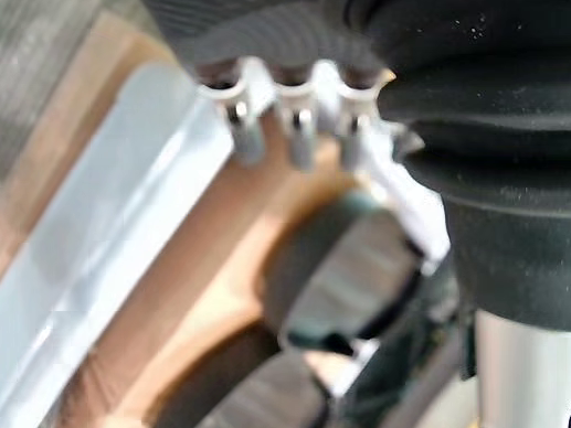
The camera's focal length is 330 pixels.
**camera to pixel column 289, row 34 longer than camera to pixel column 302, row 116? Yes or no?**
no

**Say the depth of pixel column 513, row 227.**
Somewhere near 6.4 cm.

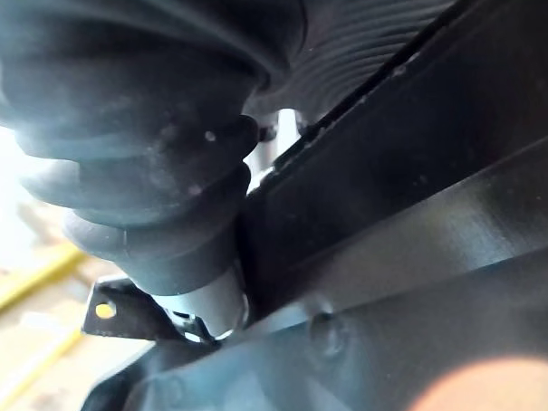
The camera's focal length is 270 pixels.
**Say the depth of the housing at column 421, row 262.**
Somewhere near 7.7 cm.

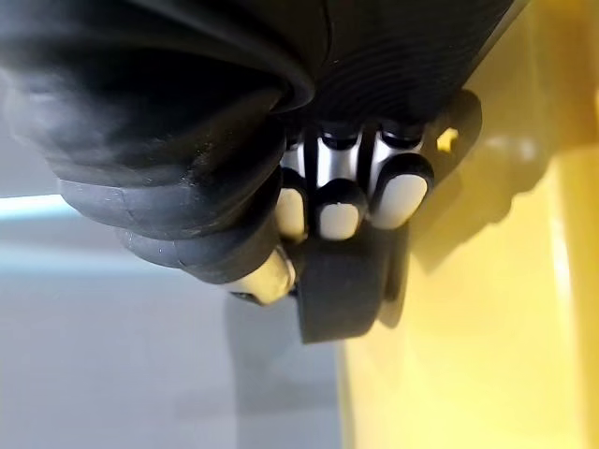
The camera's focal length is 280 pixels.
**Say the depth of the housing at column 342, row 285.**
Somewhere near 15.8 cm.

